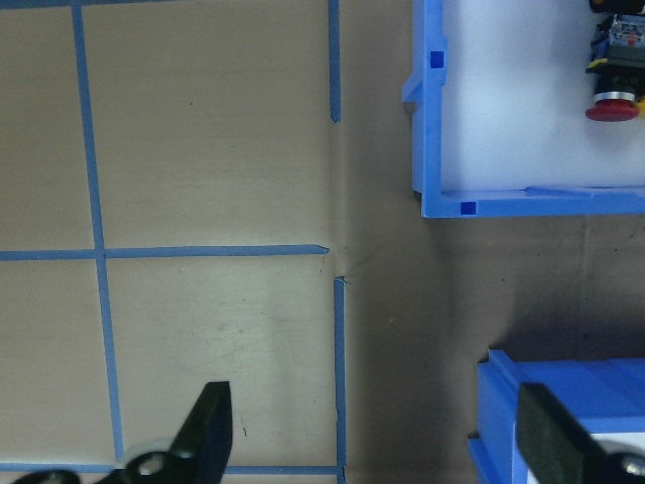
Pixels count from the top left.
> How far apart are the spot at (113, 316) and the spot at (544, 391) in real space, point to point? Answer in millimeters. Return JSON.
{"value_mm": 457}
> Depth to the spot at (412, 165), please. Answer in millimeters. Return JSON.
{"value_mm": 449}
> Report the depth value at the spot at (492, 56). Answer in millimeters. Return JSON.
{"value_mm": 430}
